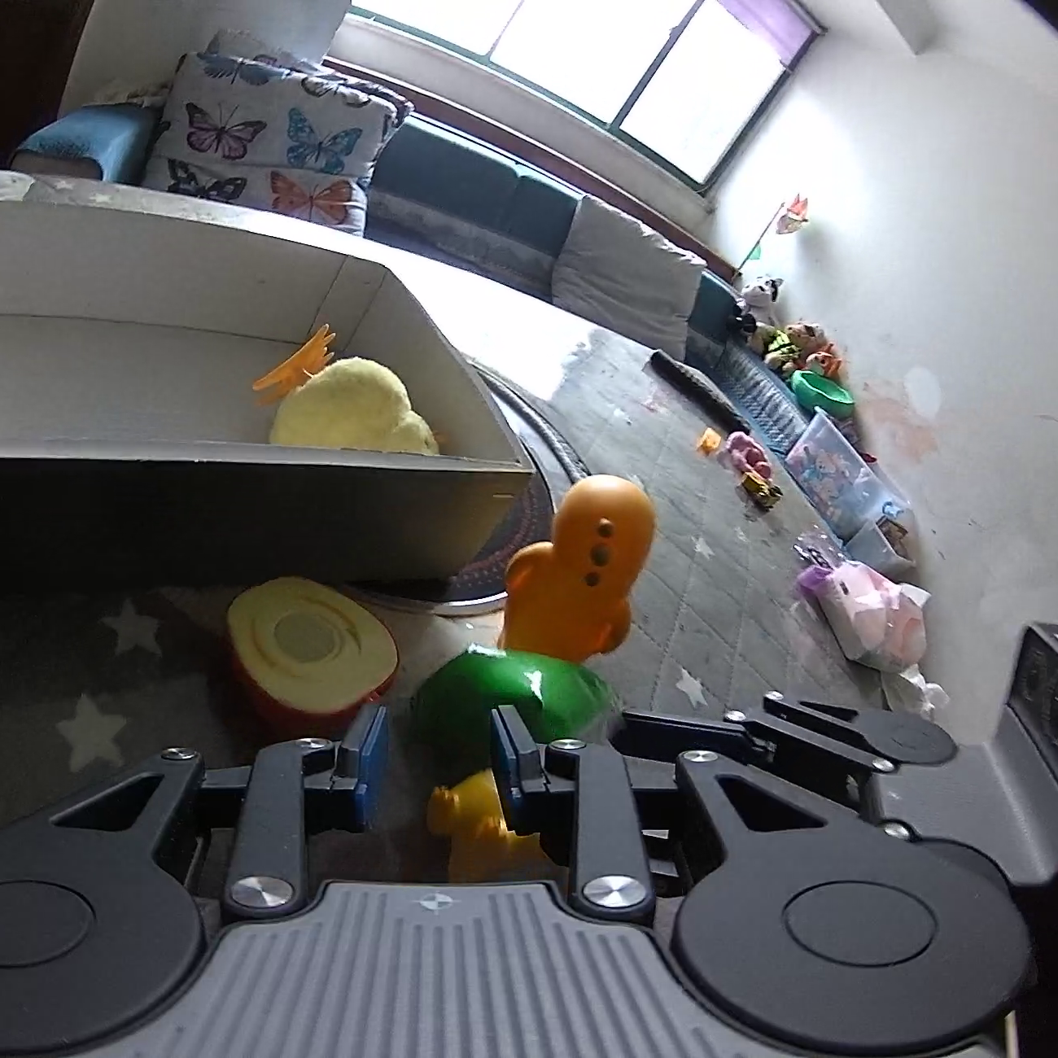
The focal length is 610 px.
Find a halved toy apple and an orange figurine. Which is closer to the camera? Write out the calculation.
Halved toy apple: at (310, 655), depth ≈ 18.9 cm
Orange figurine: at (567, 589), depth ≈ 23.1 cm
Depths: 18.9 < 23.1
Closer to the camera: halved toy apple
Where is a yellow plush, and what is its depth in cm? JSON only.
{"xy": [355, 402], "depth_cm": 25.2}
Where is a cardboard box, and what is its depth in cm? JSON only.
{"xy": [25, 405], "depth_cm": 22.3}
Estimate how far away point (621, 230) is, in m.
1.802
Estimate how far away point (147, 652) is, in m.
0.192
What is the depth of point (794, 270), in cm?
209.8
